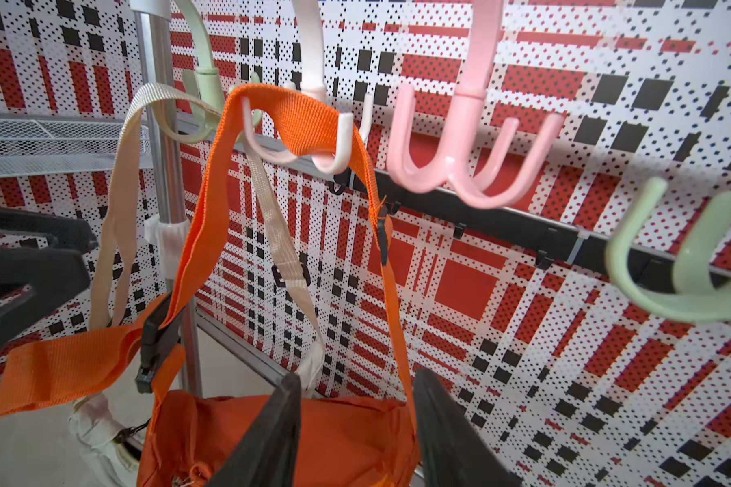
Input: The buckle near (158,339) is not as close as the pink hook to which side edge of the photo, left or right?
Output: Right
Input: Plotting raw top-origin pixel (x, y) centers on a standard y-up chart, which point sits nearer the chart's bottom, the pink hook or the buckle?
Output: The pink hook
Input: Which of the gripper's sides, right or left, faces the buckle from the wrist camera's view?
Output: Left
Input: Tearing strips off a print of this image starting at its top, which of the buckle or the pink hook is torn away first?
Output: The pink hook
Input: Suppose someone insists the buckle is not farther from the camera than the pink hook. Are they wrong or right?
Output: Wrong
